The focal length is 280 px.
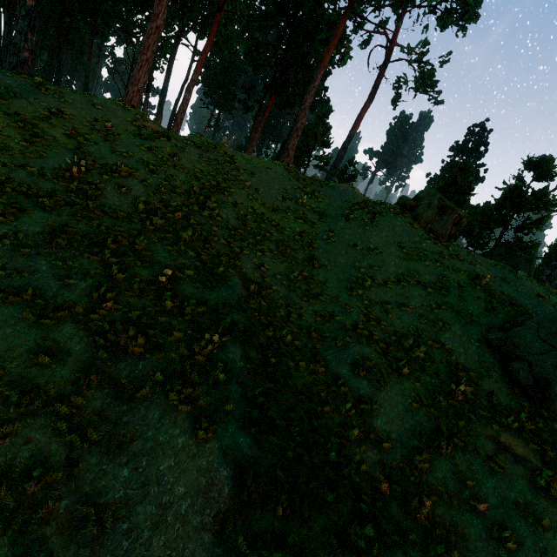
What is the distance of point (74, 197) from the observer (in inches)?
416

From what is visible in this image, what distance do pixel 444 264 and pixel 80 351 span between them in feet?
53.4

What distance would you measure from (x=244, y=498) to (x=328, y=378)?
4.62 m

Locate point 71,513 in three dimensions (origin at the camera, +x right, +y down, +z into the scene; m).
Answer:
(-3.61, 4.10, 4.87)

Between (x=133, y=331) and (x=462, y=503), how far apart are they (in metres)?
10.0

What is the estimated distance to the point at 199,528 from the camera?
528 centimetres

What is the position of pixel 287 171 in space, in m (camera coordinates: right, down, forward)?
(0.62, -7.26, 18.97)

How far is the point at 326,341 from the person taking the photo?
11.1 metres

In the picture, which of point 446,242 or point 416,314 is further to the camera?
point 446,242

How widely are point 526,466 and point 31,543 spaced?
12.1 metres

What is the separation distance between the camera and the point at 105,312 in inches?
293

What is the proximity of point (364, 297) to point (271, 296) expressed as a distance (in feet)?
14.3

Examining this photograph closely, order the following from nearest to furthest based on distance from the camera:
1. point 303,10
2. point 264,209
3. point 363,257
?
point 363,257 → point 264,209 → point 303,10

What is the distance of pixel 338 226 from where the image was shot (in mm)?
16016

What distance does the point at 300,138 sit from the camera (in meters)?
43.8

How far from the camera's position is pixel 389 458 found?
324 inches

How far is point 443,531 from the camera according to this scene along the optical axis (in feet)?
23.6

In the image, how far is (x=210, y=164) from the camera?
1591cm

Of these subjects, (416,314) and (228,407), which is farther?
(416,314)

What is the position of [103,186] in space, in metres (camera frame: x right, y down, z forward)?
(-7.22, -3.78, 11.47)

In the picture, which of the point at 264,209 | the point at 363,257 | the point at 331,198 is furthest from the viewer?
the point at 331,198

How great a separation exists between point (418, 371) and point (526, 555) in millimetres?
5127

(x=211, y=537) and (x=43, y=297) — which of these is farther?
(x=43, y=297)
